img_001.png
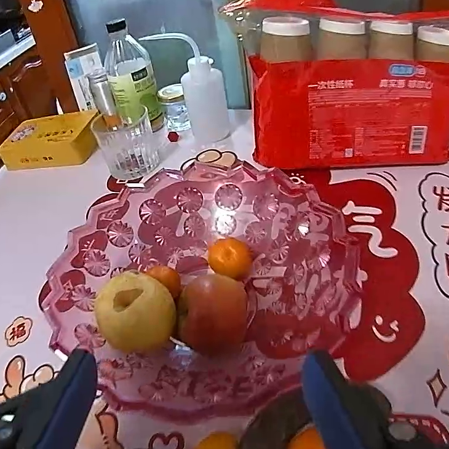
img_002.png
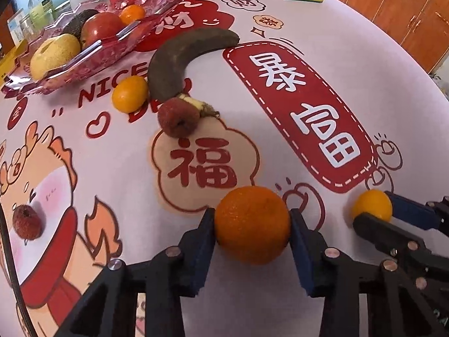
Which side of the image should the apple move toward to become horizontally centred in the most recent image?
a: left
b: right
b
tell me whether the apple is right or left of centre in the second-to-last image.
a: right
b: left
b
